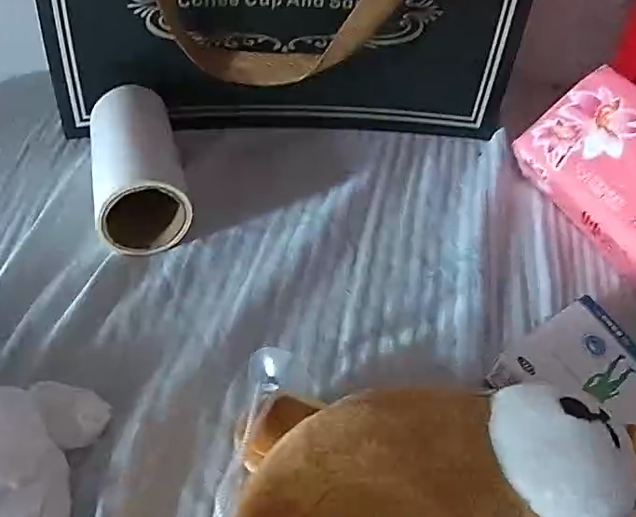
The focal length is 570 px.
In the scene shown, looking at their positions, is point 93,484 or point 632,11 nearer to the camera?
point 93,484

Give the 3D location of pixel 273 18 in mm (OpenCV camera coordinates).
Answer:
(-22, -128, 281)

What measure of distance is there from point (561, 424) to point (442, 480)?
0.095 ft

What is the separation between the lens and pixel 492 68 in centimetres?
31.6

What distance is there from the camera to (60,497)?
0.165 meters

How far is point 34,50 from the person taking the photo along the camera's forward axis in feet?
1.241

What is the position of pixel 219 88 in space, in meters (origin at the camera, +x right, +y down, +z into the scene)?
(-0.053, -0.097, 0.305)

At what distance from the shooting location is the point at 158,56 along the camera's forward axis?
0.940 ft

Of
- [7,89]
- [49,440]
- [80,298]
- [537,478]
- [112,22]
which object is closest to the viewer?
[537,478]

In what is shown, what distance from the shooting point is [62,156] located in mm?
309

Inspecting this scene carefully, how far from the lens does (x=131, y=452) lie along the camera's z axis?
186 millimetres

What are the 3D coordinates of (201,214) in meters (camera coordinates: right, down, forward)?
(-0.057, -0.023, 0.277)

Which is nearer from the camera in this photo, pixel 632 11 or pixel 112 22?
pixel 112 22

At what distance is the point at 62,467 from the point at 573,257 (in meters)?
0.261

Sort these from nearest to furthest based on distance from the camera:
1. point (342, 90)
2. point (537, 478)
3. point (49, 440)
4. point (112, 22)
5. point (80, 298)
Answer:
point (537, 478) → point (49, 440) → point (80, 298) → point (112, 22) → point (342, 90)

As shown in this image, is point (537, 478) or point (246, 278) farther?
point (246, 278)

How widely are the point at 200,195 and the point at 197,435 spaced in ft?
0.445

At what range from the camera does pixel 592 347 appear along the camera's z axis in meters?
0.237

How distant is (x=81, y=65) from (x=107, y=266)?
0.403 ft

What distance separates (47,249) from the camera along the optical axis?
0.253m

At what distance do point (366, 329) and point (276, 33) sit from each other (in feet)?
0.537

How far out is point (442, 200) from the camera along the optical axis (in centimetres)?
30.2

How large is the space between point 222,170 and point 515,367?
17.9 centimetres
